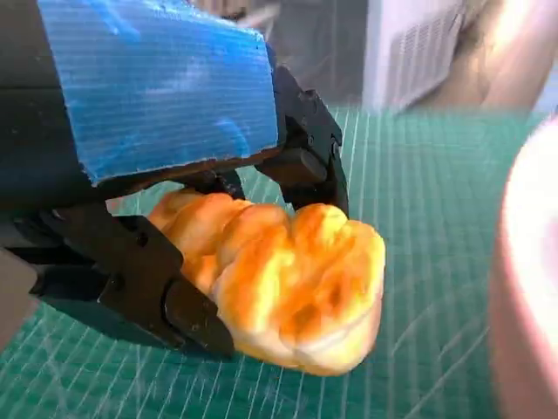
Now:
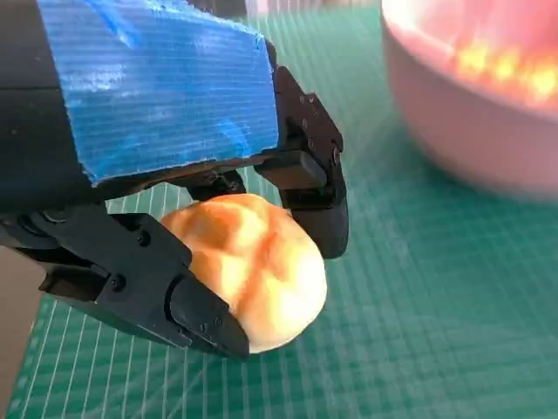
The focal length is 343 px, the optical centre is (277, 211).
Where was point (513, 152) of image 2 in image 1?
out of view
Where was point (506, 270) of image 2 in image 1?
out of view
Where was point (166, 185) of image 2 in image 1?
[132, 343]
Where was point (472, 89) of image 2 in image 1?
out of view
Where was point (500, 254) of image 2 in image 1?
out of view
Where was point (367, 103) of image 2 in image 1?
[476, 283]
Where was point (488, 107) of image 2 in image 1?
out of view
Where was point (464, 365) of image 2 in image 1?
out of view
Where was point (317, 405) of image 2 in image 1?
out of view
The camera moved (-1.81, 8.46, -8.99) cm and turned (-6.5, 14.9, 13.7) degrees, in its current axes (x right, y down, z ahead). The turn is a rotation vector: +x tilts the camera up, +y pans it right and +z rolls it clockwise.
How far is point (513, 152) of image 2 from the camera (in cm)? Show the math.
Match in image 1: out of view, so can't triangulate
Estimated depth ≈ 15.1 cm
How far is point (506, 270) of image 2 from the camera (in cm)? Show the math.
Match in image 1: out of view, so can't triangulate
Estimated depth ≈ 18.3 cm
